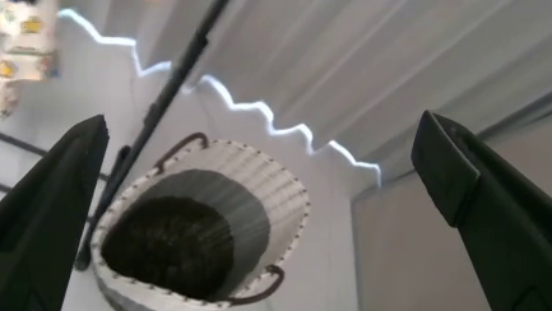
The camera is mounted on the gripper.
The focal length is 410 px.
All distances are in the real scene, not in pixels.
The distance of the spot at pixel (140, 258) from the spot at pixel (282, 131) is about seventy-seven centimetres.
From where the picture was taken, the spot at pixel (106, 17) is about one hundred thirty-four centimetres away.
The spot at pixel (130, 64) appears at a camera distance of one hundred forty-three centimetres.
